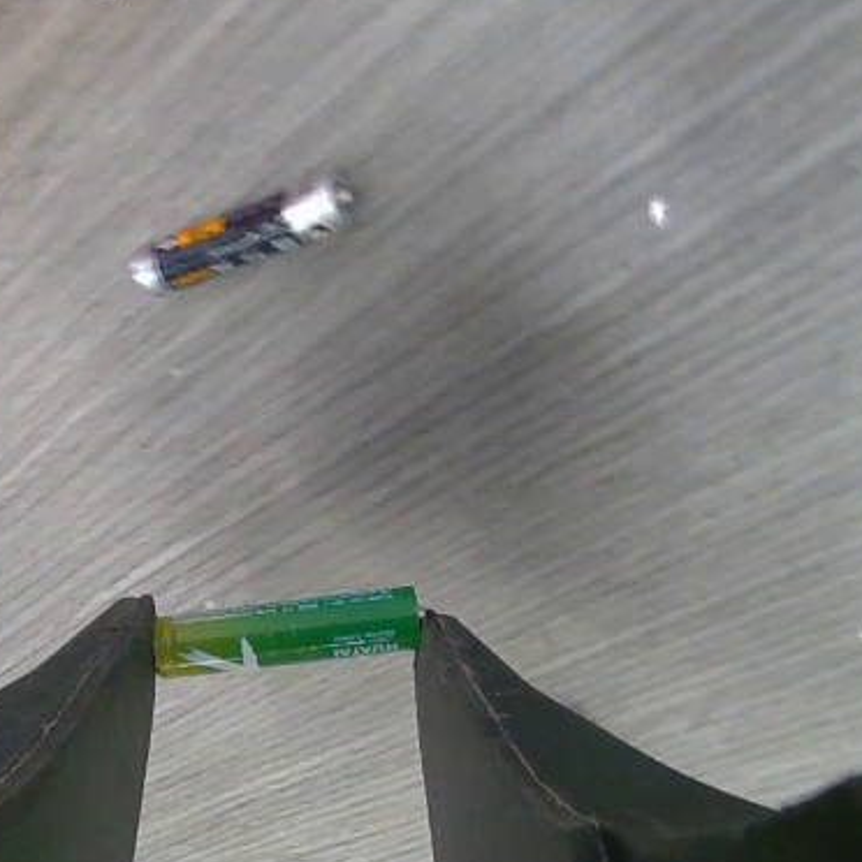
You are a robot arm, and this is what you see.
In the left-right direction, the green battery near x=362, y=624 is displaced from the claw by 12 mm to the right.
